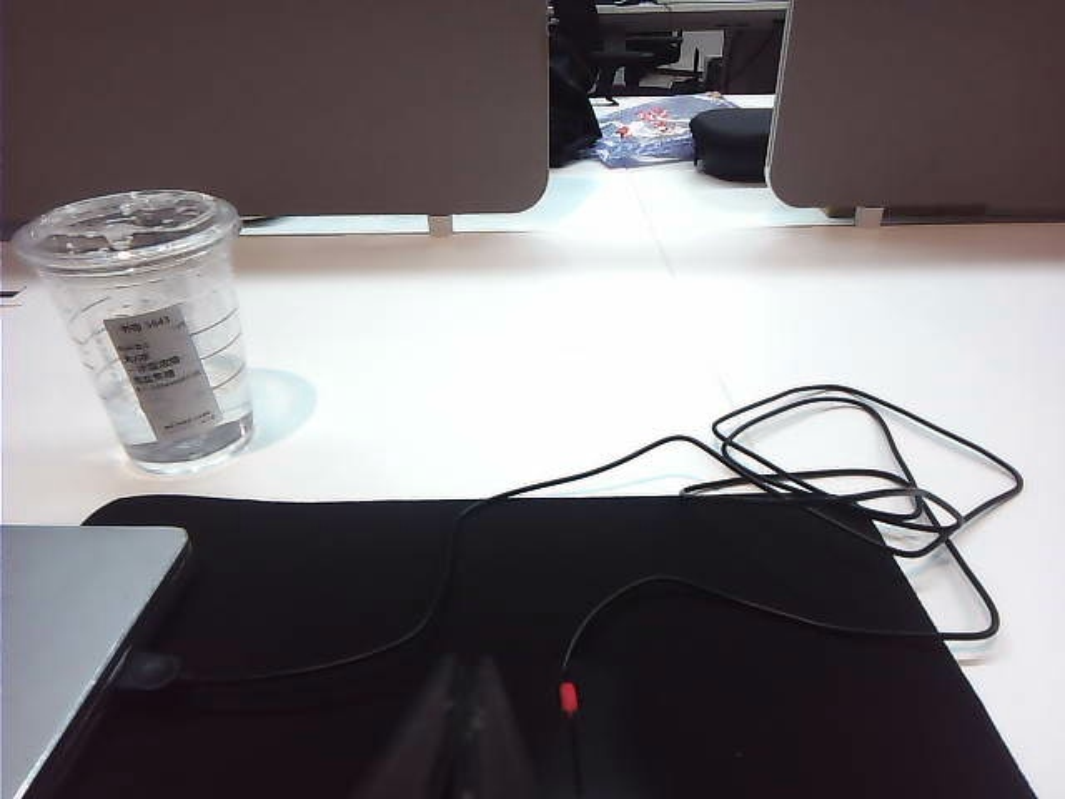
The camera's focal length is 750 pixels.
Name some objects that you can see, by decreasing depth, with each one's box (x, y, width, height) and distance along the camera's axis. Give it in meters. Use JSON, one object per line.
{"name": "clear plastic bag", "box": [589, 95, 147, 73], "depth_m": 0.988}
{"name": "black backpack", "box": [549, 30, 52, 136], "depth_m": 0.950}
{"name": "silver laptop", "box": [767, 0, 298, 218], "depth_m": 0.656}
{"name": "silver laptop", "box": [0, 0, 547, 228], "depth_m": 0.648}
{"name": "thin black cable", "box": [178, 385, 845, 301], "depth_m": 0.360}
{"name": "clear plastic cup", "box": [13, 190, 240, 284], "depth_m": 0.334}
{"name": "silver laptop", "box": [0, 526, 188, 273], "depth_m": 0.280}
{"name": "black desk mat", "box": [62, 496, 970, 303], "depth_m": 0.263}

